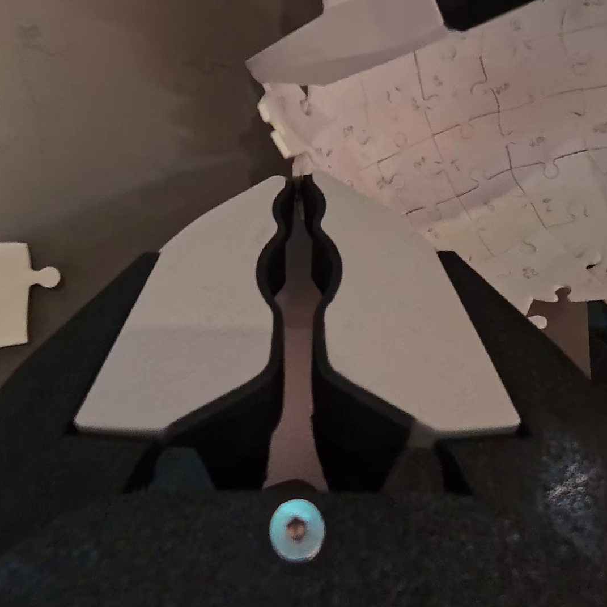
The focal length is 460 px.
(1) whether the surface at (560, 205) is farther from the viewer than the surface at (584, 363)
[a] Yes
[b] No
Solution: [b] No
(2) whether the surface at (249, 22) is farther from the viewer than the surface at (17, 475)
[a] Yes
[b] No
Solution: [a] Yes
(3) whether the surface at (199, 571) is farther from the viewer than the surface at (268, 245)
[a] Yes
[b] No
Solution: [b] No
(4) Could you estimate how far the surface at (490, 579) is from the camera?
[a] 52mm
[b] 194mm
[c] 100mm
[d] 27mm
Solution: [a] 52mm
